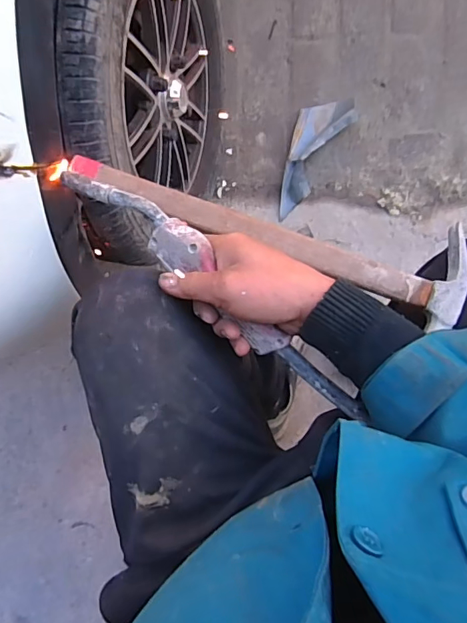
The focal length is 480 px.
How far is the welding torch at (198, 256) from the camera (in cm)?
43.7
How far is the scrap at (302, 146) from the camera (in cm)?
96.3
